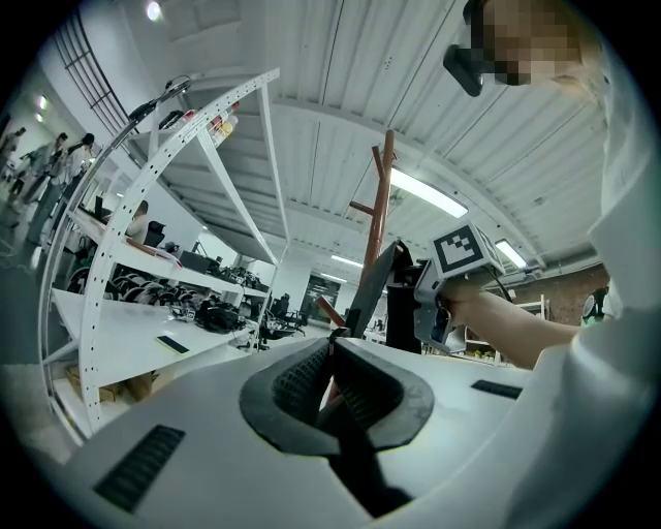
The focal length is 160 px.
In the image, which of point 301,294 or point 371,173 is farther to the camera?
point 301,294

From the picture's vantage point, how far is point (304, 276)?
209.90 inches

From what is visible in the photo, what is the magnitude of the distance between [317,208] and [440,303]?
3.166 meters

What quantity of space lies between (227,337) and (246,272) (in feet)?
1.827

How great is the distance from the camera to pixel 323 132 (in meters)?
1.533

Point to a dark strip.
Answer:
(351,434)

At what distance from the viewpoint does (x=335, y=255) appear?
4527mm

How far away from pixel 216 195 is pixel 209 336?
0.899 meters

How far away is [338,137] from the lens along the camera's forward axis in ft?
5.130

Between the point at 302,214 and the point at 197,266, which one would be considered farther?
the point at 302,214

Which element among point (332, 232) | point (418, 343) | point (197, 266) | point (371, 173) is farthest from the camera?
point (332, 232)

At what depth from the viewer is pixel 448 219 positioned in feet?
7.281

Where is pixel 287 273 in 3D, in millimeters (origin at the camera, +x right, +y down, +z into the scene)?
(-1466, 320, 5253)

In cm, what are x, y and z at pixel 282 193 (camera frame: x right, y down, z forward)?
(-94.8, -139.9, 287.6)

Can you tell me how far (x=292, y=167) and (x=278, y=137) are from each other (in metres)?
0.536

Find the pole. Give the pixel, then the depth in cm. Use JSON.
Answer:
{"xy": [381, 208], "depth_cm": 35.2}

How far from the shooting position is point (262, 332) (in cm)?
229.1

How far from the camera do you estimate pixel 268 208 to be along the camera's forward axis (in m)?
1.501

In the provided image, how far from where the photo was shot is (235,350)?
1.671 m
